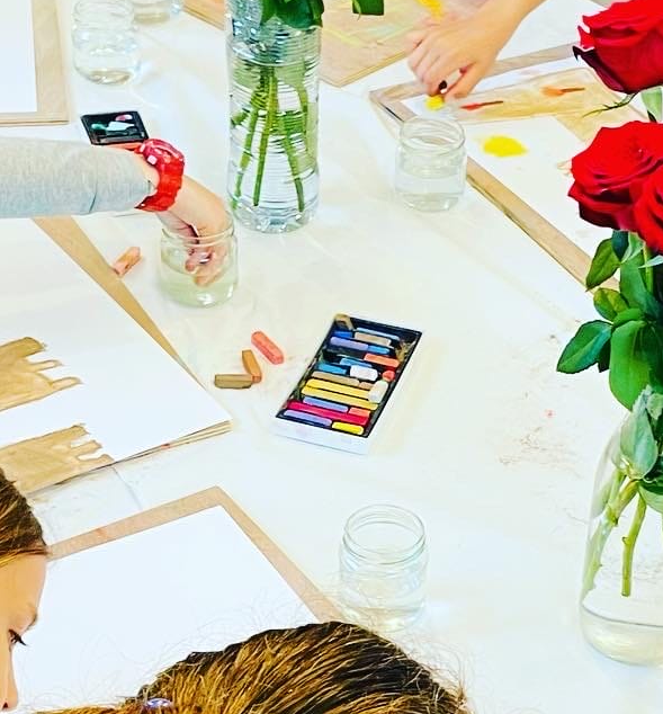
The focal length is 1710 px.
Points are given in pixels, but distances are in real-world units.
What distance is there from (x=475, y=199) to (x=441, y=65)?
0.74 ft

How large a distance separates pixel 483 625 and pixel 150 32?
43.7 inches

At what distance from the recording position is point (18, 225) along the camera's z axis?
6.10 feet

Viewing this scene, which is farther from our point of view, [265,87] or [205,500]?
[265,87]

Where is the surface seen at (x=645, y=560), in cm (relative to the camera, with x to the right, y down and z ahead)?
(25, 16, 136)

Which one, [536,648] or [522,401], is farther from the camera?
[522,401]

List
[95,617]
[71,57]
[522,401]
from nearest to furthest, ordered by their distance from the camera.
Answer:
1. [95,617]
2. [522,401]
3. [71,57]

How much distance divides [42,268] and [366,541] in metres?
0.56

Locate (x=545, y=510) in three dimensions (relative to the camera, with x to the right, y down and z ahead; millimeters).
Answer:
(191, 137, 1523)

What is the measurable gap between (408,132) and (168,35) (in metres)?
0.46

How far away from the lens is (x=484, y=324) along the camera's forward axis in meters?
1.74

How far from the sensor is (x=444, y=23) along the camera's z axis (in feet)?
7.21

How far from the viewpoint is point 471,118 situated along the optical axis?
207 cm

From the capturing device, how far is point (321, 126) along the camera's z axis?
2.06 metres

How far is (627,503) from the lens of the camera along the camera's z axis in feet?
4.32

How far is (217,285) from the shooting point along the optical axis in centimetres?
175

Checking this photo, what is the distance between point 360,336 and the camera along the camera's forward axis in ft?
5.59

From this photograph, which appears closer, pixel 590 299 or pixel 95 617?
pixel 95 617

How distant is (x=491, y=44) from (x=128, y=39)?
1.45 feet

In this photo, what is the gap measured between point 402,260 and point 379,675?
1058 mm

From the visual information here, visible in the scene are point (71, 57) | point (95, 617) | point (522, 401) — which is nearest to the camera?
point (95, 617)

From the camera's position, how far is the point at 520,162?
198 centimetres

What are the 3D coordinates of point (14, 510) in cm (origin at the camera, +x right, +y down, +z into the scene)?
(-23, 11, 124)
